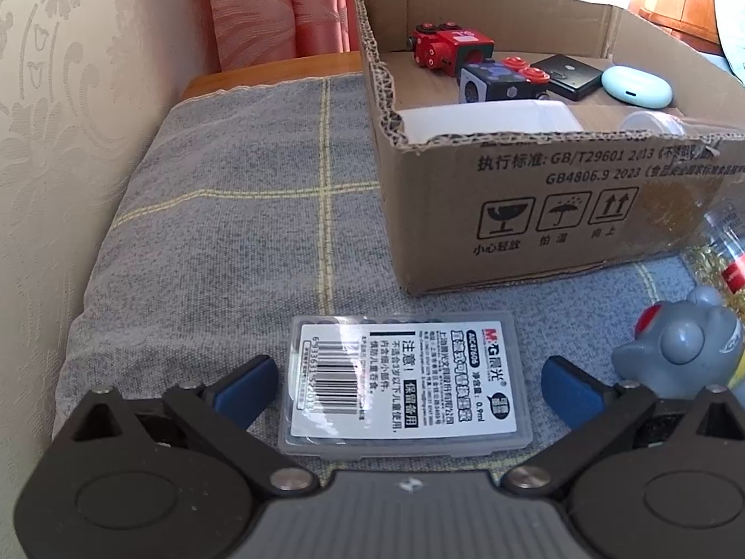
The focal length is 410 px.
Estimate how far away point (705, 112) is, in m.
0.230
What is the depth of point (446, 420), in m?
0.135
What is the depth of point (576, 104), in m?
0.264
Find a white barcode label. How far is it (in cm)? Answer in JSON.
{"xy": [383, 380], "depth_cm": 14.4}
